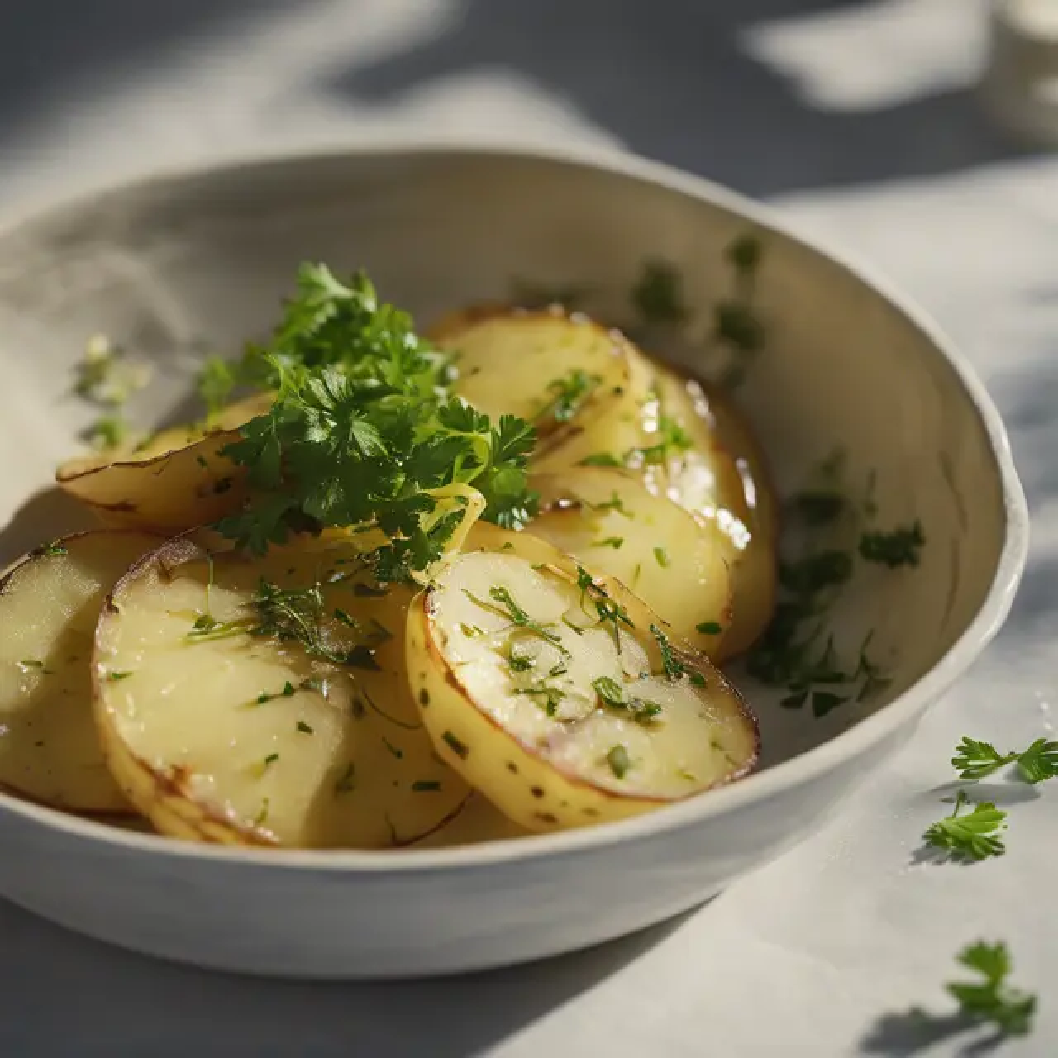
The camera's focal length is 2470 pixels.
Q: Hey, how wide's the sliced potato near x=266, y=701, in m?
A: Maybe 0.060 meters.
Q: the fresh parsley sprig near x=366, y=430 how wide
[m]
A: About 0.052 meters across.
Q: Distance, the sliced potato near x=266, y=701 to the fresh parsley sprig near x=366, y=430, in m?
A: Around 0.051 meters, point to point.
